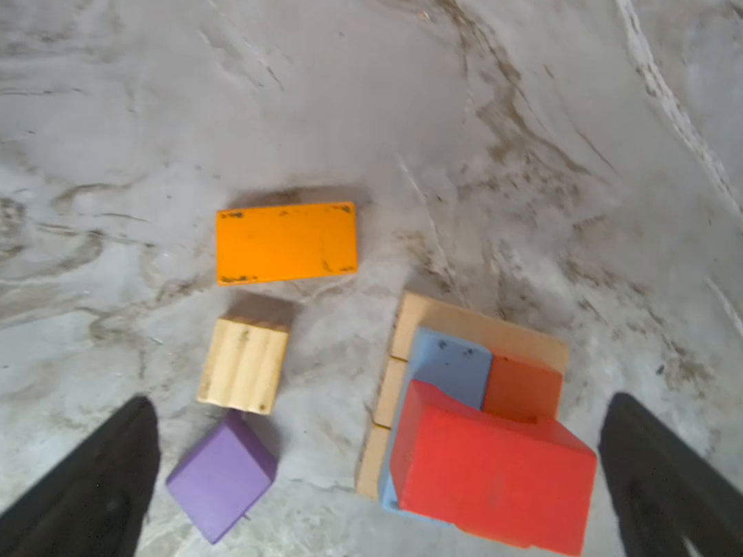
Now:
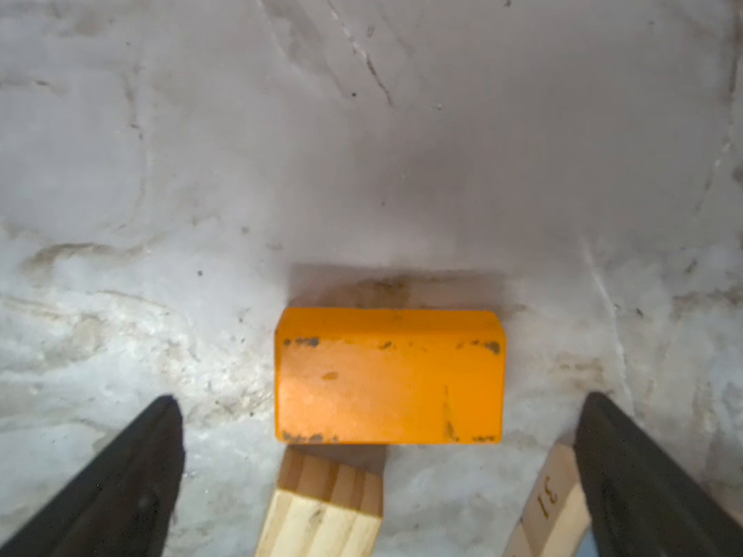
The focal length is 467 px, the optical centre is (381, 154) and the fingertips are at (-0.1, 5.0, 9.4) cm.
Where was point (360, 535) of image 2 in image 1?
[273, 346]
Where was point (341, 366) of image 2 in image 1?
[256, 229]
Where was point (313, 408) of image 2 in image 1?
[241, 258]
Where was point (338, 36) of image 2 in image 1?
[250, 55]
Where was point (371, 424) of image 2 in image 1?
[276, 266]
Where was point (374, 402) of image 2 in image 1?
[277, 251]
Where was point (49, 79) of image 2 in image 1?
[81, 87]
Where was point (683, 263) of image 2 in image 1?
[458, 167]
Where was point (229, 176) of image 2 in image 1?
[188, 135]
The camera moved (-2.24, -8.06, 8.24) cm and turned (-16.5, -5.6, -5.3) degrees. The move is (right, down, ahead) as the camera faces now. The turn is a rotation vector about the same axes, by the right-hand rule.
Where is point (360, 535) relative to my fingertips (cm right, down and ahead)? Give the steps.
Same point in image 1: (273, 346)
Lens distortion: small
Without the rotation = (273, 346) rotated by (16.5, 5.6, 5.3) degrees = (316, 192)
Parallax in y = 192 − 535 = -343 px
Pixels from centre = 192 − 154 = 38 px
Depth = (focal length × move down − pixels from centre × move ahead) / parallax = (467 × (-8.06) − 38 × 8.24) / (-343) = (-3764.02 − 313.12) / (-343) = -4077.14 / (-343) = 11.9 cm
Right of the camera ≈ -0.5 cm
Down from the camera ≈ 9.1 cm
Offset = (right, down, depth) − fingertips = (-0.5, 9.1, 11.9) − (-0.1, 5.0, 9.4) = (-0.4, 4.1, 2.5) cm
Is that point where the fingertips would close? no
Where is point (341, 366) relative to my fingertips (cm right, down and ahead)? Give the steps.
Same point in image 1: (256, 229)
Lens distortion: small
Without the rotation = (256, 229) rotated by (16.5, 5.6, 5.3) degrees = (304, 84)
Parallax in y = 84 − 366 = -282 px
Pixels from centre = 84 − 154 = -70 px
Depth = (focal length × move down − pixels from centre × move ahead) / parallax = (467 × (-8.06) − (-70) × 8.24) / (-282) = (-3764.02 − (-576.8)) / (-282) = -3187.22 / (-282) = 11.3 cm
Right of the camera ≈ -1.0 cm
Down from the camera ≈ 4.8 cm
Offset = (right, down, depth) − fingertips = (-1.0, 4.8, 11.3) − (-0.1, 5.0, 9.4) = (-0.9, -0.2, 1.9) cm
Is that point where the fingertips would close? no
